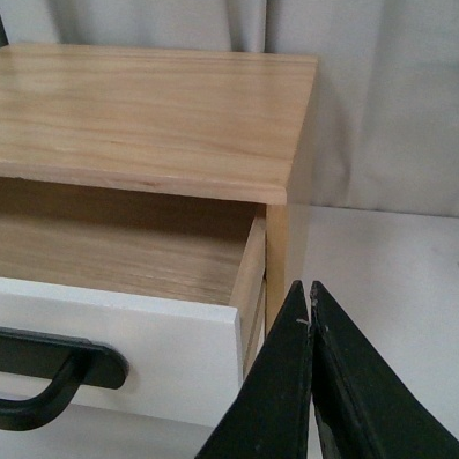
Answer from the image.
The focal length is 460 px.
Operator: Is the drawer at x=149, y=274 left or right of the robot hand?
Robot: left
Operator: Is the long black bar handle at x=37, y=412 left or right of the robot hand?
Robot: left
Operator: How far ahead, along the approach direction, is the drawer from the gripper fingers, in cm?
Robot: about 16.4 centimeters
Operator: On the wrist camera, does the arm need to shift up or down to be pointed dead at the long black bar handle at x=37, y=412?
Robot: down
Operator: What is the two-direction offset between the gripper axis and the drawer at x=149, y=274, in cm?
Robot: 8.1 centimeters to the left; 13.8 centimeters down
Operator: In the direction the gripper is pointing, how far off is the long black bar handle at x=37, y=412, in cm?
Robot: about 4.0 centimeters
